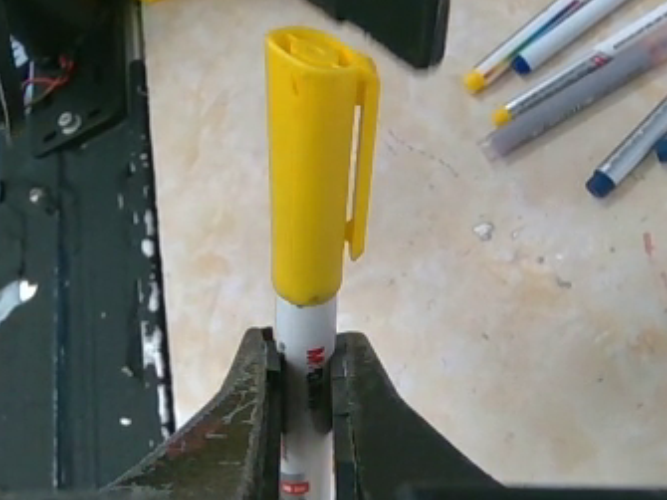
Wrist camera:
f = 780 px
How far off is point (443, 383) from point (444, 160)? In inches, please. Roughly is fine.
4 in
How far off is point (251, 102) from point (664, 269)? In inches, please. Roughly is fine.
9 in
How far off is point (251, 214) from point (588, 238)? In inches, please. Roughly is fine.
7 in
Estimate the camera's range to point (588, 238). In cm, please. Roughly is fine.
31 cm
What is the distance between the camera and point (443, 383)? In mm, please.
316 mm
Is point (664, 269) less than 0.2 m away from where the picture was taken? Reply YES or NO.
NO
